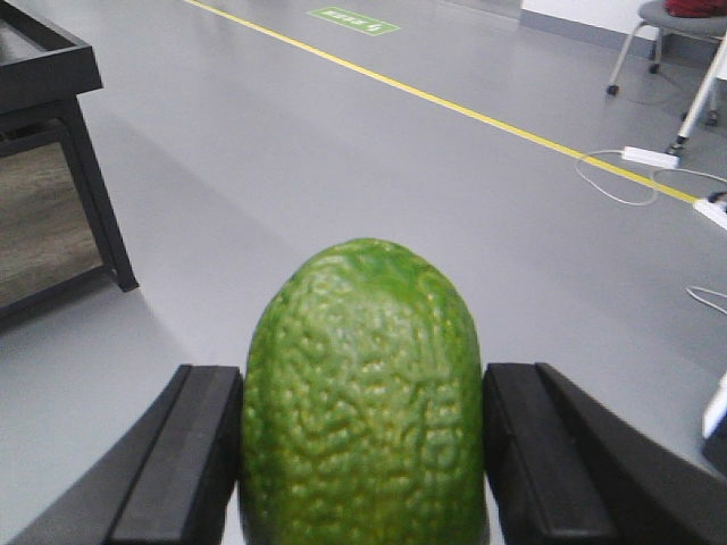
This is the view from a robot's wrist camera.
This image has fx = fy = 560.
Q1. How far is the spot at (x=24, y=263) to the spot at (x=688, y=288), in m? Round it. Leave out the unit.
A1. 2.0

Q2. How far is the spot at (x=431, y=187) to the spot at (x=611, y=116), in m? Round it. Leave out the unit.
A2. 1.2

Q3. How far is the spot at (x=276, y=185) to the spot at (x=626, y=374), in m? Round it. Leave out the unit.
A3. 1.4

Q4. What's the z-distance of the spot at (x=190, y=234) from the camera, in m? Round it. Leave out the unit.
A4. 2.0

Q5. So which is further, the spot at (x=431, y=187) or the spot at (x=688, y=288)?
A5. spot at (x=431, y=187)

